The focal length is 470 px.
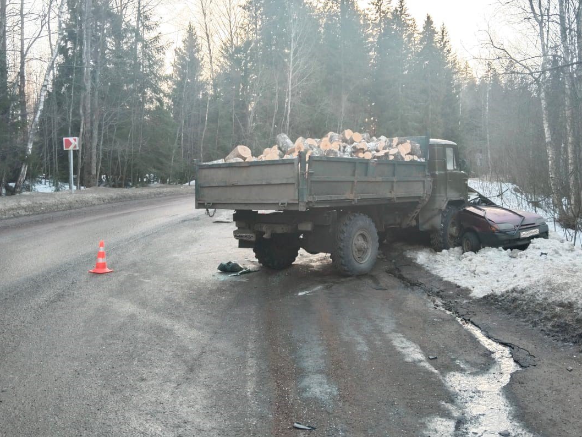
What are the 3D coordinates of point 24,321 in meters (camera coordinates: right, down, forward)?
(-2.90, 1.12, 5.30)

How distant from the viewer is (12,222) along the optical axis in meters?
13.7

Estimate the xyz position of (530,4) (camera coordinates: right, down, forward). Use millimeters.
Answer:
(8357, -7488, 16036)

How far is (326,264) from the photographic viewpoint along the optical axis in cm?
891

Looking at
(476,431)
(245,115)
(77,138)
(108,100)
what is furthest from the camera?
(245,115)

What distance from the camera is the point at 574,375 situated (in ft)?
12.9

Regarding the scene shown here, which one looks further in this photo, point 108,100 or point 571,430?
point 108,100

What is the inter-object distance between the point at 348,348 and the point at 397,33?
143 ft

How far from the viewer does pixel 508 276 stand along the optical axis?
688 cm

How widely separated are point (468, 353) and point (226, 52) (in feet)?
113

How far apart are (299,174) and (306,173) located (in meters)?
0.09

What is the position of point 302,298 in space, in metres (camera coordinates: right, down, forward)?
(0.16, 1.08, 6.46)

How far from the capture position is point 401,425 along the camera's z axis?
3.13 metres

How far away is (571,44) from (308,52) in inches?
972

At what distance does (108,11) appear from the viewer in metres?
27.2

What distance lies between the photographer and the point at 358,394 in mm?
3581

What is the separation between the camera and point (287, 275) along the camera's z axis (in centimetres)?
797

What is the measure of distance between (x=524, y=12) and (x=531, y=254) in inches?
466

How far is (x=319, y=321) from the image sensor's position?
543cm

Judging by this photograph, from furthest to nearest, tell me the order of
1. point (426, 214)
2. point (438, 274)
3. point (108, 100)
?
point (108, 100)
point (426, 214)
point (438, 274)

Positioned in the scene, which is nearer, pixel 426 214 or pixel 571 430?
pixel 571 430

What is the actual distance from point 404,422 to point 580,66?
9.23 m

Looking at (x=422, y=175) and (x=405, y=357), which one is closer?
(x=405, y=357)
